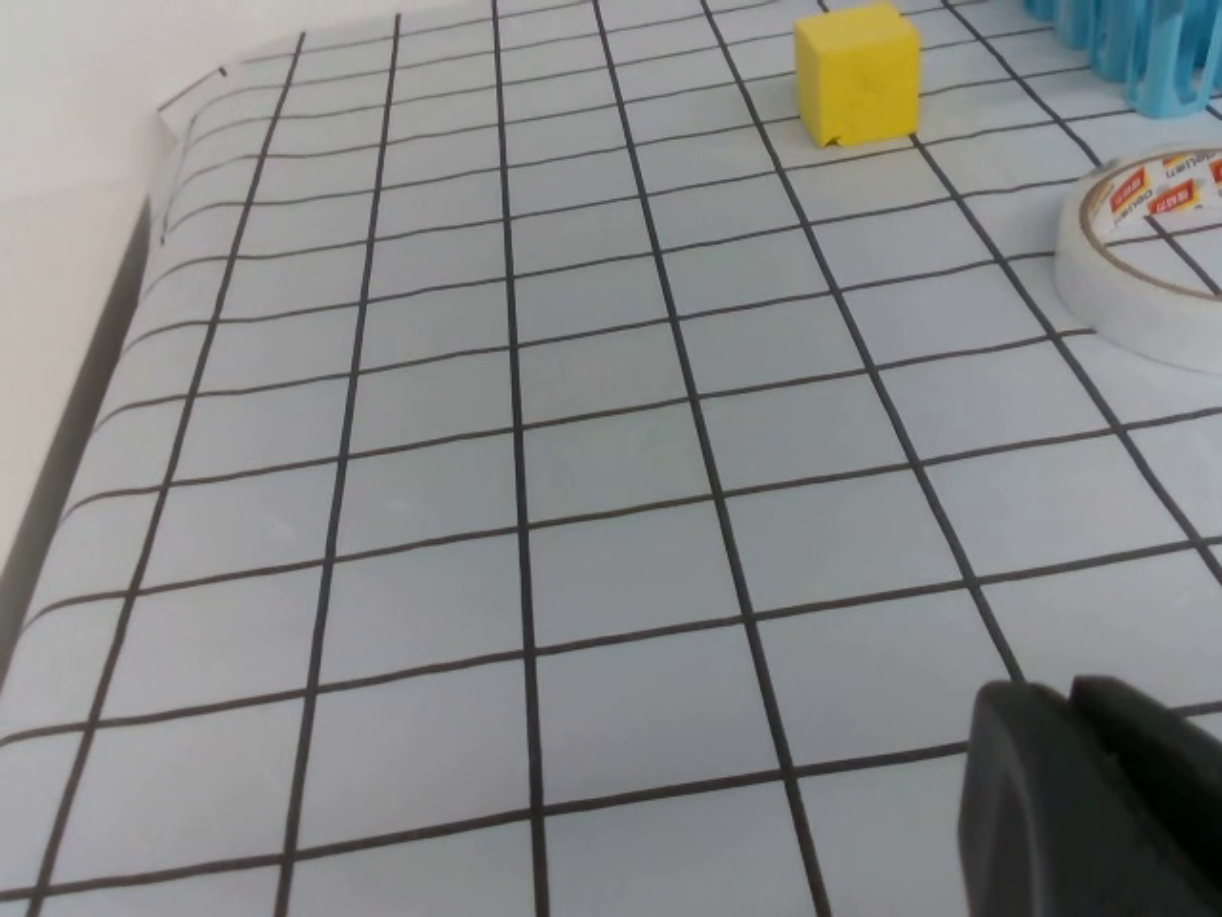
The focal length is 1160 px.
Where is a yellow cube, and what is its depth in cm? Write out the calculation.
Pixel: (858, 71)
Opposite edges: (797, 78), (919, 71)
Size in pixels = √((919 − 797)² + (78 − 71)²) = 122 px
Actual size ≈ 4.4 cm
Distance from the camera = focal length × actual size / size in pixels = 1160 × 4.4 / 122 = 41.8 cm
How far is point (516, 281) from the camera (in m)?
0.391
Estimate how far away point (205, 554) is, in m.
0.302
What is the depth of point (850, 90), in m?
0.418
